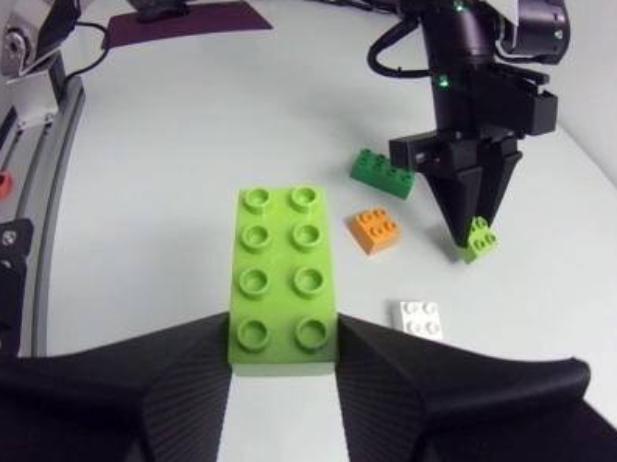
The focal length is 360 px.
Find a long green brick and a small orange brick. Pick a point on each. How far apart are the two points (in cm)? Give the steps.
Long green brick: pixel (483, 243), depth: about 27.5 cm
Small orange brick: pixel (373, 227), depth: about 29.2 cm
Gap in the image plane: about 10.0 cm
Depth gap = 29.2 - 27.5 = 1.7 cm
Straight-line distance = sqrt(gap in the image plane^2 + depth gap^2) = sqrt(10.0^2 + 1.7^2) = 10.1 cm
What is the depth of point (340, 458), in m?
0.192
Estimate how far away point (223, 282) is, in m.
0.270
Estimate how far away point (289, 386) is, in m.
0.222
